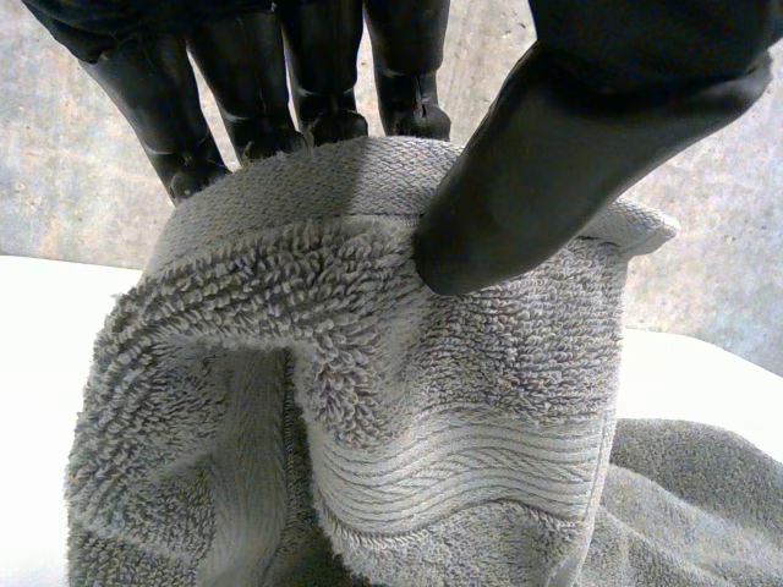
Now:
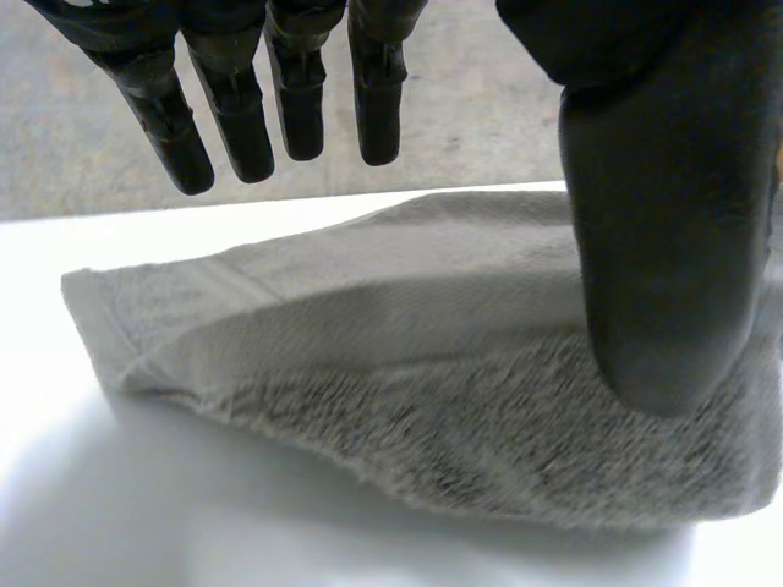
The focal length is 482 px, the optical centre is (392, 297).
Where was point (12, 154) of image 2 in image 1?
[147, 216]
